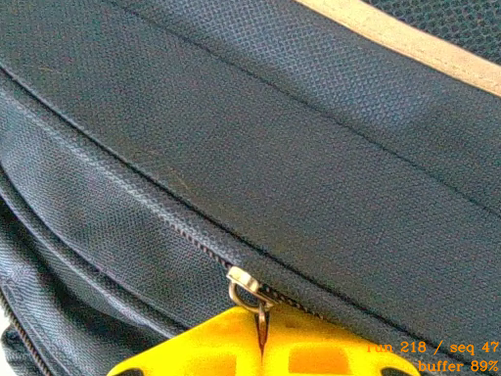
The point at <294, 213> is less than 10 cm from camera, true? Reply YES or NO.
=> YES
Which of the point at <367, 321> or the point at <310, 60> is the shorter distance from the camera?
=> The point at <367, 321> is closest.
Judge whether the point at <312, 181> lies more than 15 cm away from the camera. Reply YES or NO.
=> NO
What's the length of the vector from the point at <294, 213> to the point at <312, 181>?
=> About 1 cm apart.
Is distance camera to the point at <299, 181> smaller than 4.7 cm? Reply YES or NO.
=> NO
